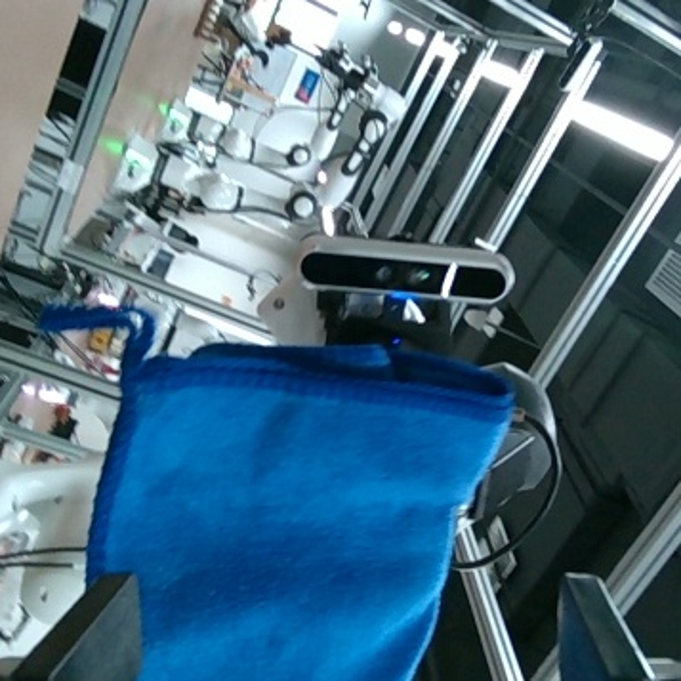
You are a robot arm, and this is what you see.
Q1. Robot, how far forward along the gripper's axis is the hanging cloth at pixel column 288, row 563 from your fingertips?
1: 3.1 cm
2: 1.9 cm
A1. 1

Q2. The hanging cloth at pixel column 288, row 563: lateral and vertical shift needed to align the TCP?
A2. 1.8 cm to the left, then 0.1 cm up

